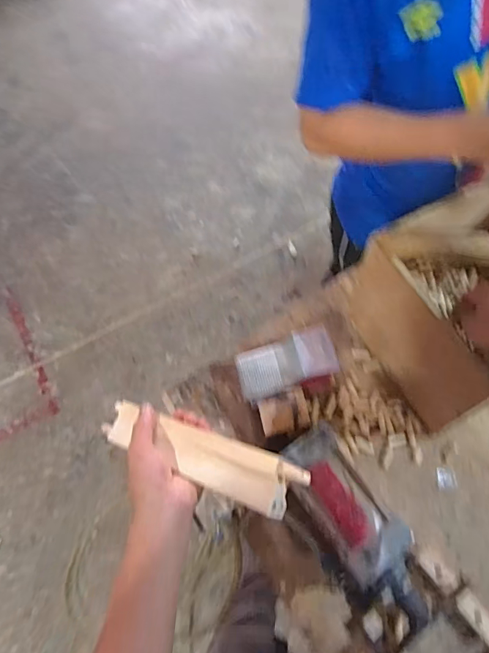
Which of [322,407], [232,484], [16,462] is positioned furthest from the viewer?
[16,462]

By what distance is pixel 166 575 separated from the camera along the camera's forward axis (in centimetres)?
47.4

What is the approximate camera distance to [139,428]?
1.841 feet

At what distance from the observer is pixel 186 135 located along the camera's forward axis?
216.4cm

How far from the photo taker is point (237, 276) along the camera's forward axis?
1.778 m

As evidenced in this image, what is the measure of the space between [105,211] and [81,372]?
2.427ft

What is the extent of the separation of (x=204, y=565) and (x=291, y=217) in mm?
1347

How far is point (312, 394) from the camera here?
754mm

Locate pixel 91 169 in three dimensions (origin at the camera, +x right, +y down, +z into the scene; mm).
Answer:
(-709, -738, 2097)

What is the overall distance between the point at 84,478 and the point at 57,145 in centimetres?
155.3

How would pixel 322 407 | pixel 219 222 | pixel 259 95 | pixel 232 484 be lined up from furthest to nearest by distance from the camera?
1. pixel 259 95
2. pixel 219 222
3. pixel 322 407
4. pixel 232 484

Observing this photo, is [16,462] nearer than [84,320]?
Yes

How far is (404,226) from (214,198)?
4.936 feet

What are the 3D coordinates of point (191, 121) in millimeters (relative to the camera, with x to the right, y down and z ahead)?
(-265, -1035, 2206)

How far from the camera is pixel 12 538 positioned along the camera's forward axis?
4.723 feet

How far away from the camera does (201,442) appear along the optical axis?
53.1 cm

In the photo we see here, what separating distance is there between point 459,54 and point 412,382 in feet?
1.556

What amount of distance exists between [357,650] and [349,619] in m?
0.034

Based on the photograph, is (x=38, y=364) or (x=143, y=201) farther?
(x=143, y=201)

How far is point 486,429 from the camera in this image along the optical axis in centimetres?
72.1

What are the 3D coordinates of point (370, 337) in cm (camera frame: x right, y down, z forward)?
(22.2, 1.7, 76.9)

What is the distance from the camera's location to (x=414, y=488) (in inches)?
27.32

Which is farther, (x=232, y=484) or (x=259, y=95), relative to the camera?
(x=259, y=95)
